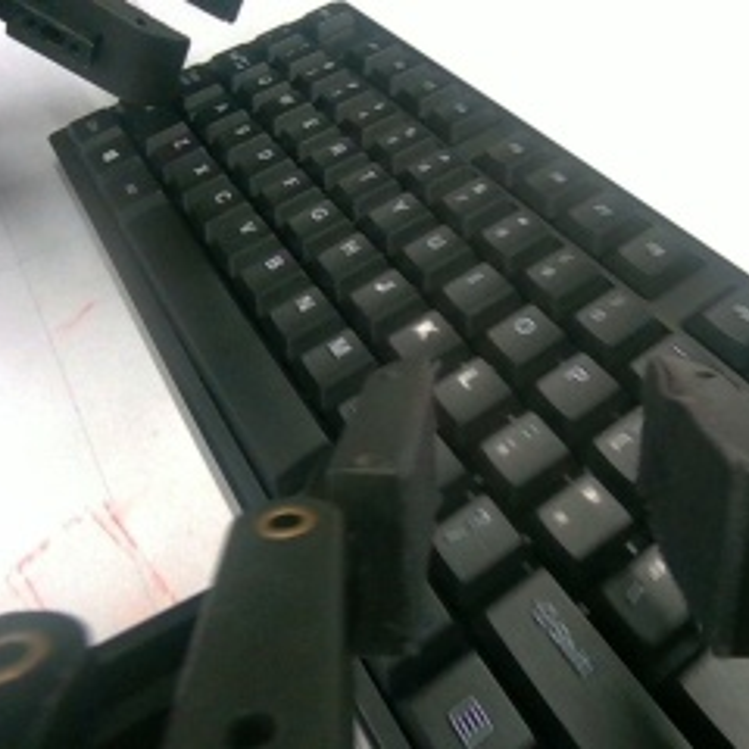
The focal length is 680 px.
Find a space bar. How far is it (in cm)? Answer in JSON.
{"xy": [273, 422], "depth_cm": 15.3}
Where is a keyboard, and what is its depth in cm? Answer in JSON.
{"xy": [351, 226], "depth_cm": 18.8}
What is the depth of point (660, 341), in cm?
15.3
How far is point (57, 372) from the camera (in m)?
0.194
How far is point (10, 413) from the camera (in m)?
0.186
